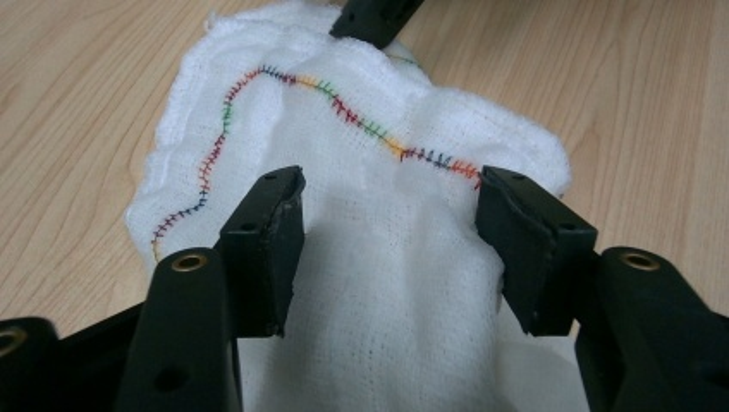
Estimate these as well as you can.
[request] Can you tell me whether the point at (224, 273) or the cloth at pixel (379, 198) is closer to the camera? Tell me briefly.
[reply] The point at (224, 273) is closest.
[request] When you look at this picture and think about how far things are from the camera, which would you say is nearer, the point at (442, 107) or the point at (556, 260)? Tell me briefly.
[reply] I'd say the point at (556, 260).
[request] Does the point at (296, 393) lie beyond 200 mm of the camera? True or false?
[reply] false
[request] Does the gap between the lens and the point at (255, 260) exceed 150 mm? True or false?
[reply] false
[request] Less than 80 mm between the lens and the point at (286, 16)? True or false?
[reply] false
